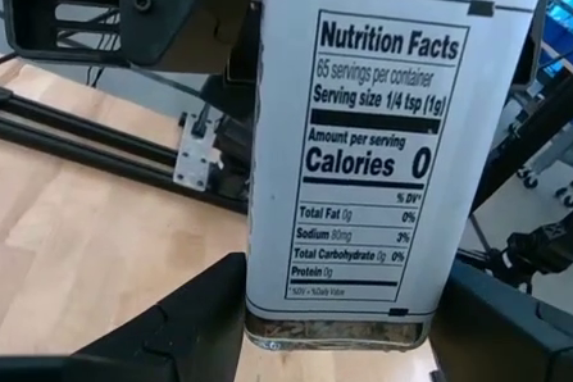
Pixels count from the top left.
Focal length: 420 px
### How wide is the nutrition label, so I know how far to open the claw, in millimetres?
24 mm

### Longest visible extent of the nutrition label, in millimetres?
55 mm

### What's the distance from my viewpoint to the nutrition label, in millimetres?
74 mm

